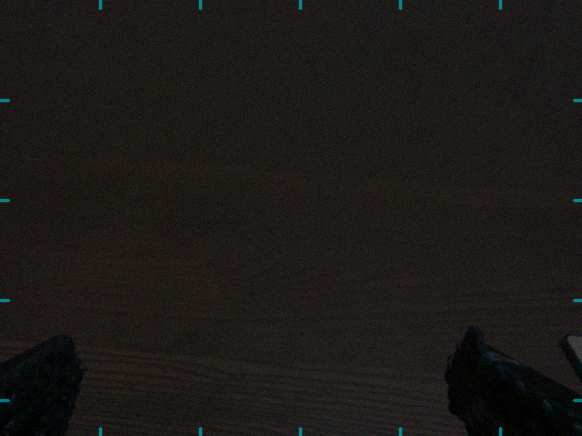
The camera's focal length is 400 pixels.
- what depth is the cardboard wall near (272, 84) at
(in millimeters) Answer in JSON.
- {"value_mm": 571}
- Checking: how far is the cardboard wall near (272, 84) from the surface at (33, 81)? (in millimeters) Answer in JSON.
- {"value_mm": 363}
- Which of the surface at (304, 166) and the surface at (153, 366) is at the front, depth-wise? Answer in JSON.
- {"value": "surface at (153, 366)"}
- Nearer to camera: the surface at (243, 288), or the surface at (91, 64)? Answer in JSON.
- {"value": "surface at (243, 288)"}
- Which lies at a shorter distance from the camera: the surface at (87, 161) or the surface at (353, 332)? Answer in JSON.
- {"value": "surface at (353, 332)"}
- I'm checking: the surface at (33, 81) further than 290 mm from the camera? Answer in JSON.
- {"value": true}
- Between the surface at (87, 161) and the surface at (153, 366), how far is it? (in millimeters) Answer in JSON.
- {"value_mm": 427}
